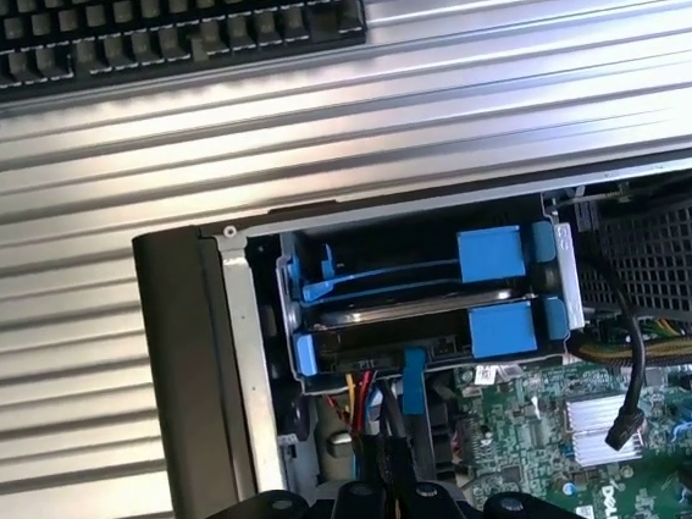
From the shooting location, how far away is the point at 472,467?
33.2 centimetres

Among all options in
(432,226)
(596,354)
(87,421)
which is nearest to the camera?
(432,226)

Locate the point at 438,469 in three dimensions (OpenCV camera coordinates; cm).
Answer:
(5.0, 11.4, 25.7)

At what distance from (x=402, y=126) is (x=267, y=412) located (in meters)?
0.252

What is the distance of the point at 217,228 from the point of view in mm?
190

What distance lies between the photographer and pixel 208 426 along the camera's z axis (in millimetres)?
187

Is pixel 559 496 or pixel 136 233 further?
pixel 136 233

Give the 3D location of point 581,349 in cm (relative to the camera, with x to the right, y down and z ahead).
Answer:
(13.0, 5.0, 26.3)

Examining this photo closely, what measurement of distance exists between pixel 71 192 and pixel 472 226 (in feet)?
1.016

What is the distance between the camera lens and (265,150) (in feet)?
1.206

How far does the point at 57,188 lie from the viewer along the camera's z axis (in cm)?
36.8

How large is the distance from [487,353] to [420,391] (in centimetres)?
3.3

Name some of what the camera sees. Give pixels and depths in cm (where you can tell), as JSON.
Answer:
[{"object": "cables", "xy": [363, 401]}, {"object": "disk", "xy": [425, 325], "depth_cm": 20.6}]

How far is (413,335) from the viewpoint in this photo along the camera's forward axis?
20.6 cm

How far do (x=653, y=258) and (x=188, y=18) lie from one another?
32.9 centimetres

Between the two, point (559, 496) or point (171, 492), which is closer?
point (171, 492)

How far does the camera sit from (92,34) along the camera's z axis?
339 mm

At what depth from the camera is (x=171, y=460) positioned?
0.188 metres
